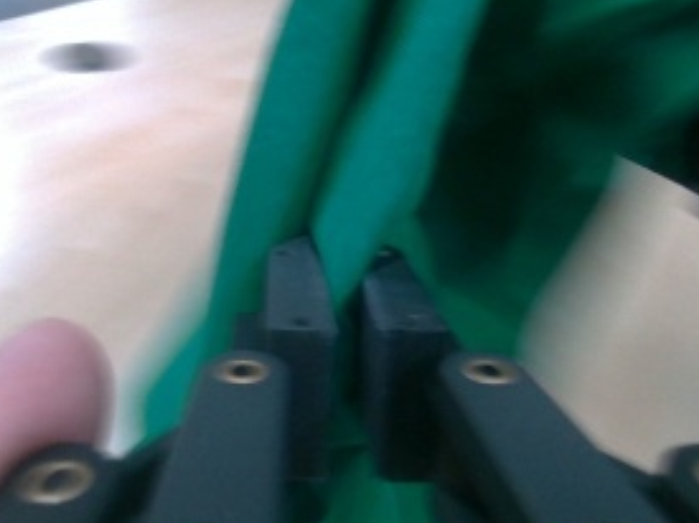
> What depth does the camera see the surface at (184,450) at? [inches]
2.2 inches.
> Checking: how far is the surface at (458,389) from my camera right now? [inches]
2.8 inches.
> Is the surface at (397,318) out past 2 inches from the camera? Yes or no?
Yes.
